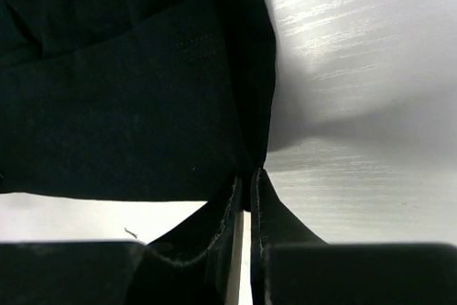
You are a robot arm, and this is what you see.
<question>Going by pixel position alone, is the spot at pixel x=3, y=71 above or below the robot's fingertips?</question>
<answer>Above.</answer>
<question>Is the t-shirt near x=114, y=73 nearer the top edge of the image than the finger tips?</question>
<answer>Yep.</answer>
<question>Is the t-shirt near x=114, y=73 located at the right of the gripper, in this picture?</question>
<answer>Nope.</answer>
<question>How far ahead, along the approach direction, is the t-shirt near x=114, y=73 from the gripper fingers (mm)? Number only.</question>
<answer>63</answer>
